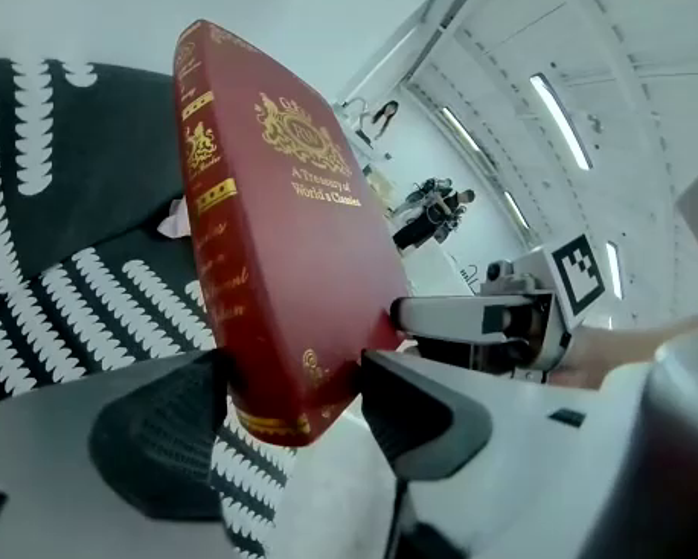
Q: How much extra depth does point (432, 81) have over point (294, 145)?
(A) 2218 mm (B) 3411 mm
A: B
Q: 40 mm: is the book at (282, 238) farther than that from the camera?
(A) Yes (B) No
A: A
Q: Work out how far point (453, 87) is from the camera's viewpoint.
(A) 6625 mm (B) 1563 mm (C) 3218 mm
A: C
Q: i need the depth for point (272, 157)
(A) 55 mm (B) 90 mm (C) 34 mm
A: B
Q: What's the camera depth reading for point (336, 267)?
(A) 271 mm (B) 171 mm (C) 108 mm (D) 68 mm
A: C
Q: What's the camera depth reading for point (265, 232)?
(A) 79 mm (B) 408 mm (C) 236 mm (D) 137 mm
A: A
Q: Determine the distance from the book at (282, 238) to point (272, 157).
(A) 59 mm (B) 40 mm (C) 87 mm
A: B
